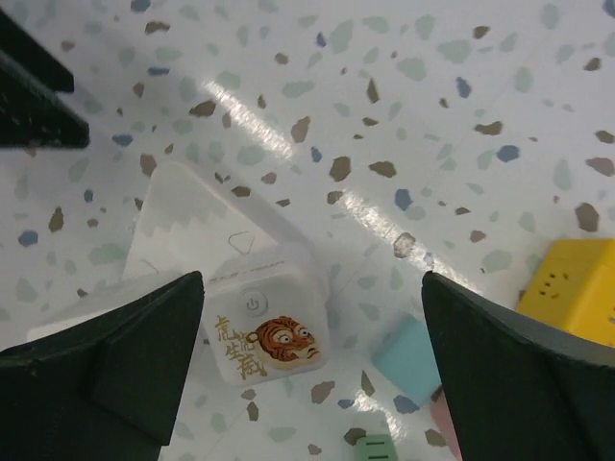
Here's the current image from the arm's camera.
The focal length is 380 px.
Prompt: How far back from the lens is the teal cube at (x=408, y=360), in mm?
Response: Approximately 244 millimeters.

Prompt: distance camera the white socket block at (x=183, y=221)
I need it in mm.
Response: About 232 millimeters.

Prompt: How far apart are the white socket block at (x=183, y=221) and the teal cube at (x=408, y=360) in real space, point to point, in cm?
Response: It's about 16.8 centimeters.

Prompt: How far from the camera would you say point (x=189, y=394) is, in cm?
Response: Close to 27.4 centimeters.

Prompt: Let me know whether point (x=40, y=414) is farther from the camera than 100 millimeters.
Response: No

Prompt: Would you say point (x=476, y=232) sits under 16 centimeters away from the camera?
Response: No

